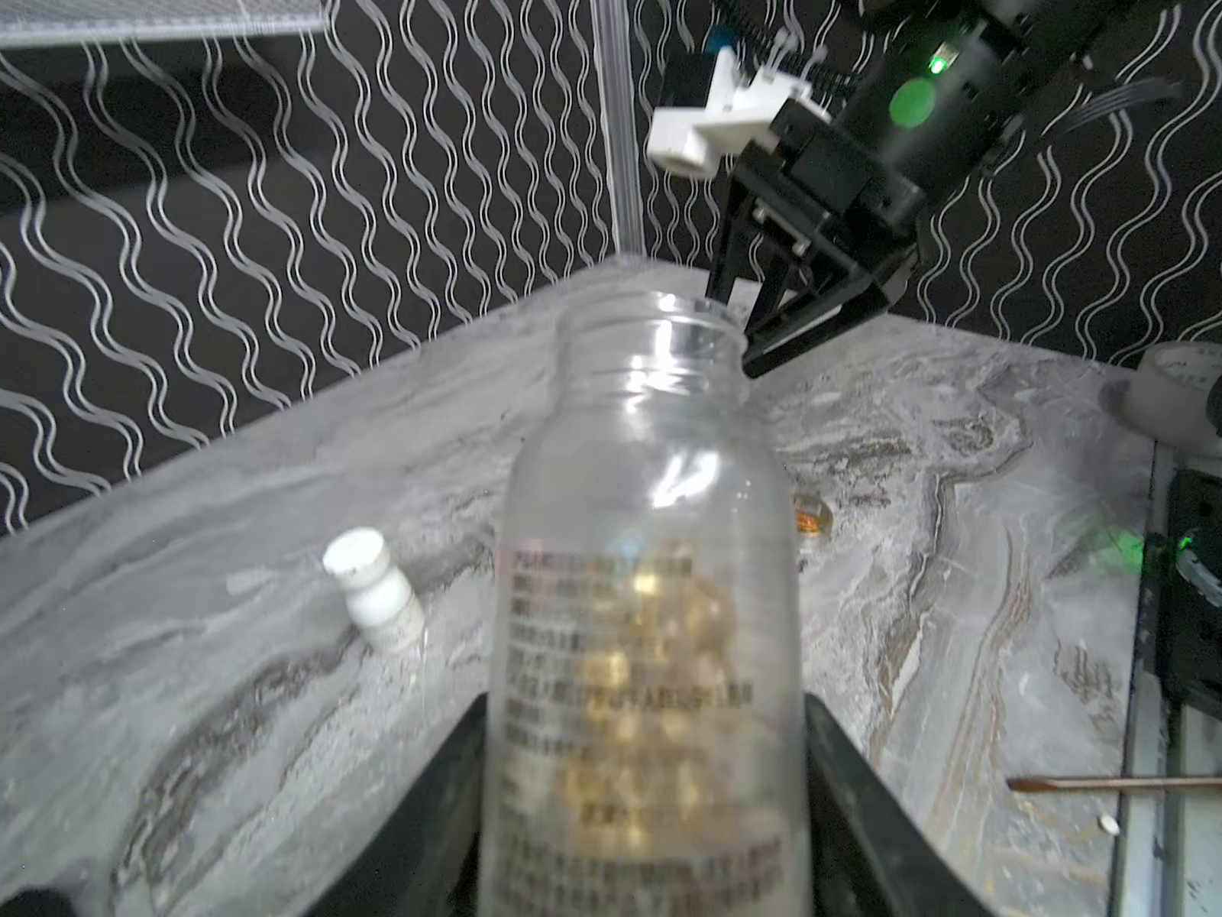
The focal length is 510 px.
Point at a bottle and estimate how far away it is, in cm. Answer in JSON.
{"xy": [643, 775], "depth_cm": 6.4}
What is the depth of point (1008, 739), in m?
0.259
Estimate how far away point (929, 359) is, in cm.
54.2
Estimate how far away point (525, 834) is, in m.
0.066
